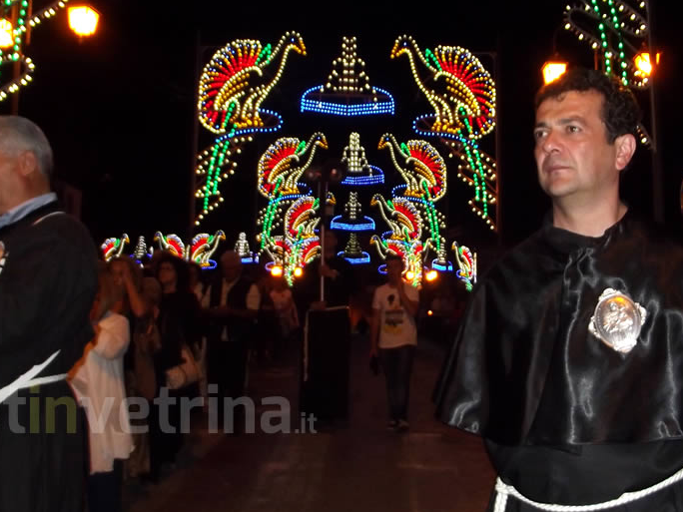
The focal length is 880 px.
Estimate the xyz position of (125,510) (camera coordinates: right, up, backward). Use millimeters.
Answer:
(-1681, -1983, -6963)

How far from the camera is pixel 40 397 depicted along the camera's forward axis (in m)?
3.08

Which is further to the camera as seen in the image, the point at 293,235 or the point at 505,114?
the point at 293,235

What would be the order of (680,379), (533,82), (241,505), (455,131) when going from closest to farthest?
(680,379)
(241,505)
(455,131)
(533,82)

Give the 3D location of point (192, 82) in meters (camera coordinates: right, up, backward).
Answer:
(-3.47, 4.05, -20.73)

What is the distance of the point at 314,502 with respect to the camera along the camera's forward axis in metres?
7.02

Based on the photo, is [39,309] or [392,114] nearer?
[39,309]

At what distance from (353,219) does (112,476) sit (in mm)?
67598

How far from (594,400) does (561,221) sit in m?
0.60

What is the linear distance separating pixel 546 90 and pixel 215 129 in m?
15.5

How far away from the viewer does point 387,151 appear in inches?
1965

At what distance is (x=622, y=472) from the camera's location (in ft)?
7.50

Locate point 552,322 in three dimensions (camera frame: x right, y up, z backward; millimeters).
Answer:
(586, -186, -2424)

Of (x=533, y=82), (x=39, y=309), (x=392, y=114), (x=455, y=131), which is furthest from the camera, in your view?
(x=392, y=114)

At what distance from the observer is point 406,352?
1048 cm

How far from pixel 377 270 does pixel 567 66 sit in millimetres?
44227

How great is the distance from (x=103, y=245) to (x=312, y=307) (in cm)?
1575

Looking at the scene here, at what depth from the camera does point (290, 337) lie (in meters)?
30.1

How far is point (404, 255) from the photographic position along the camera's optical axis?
5644 cm

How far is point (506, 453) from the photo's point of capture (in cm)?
244

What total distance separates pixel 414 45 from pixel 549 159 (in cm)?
1694

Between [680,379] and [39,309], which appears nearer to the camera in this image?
[680,379]

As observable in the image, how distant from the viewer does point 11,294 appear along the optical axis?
112 inches
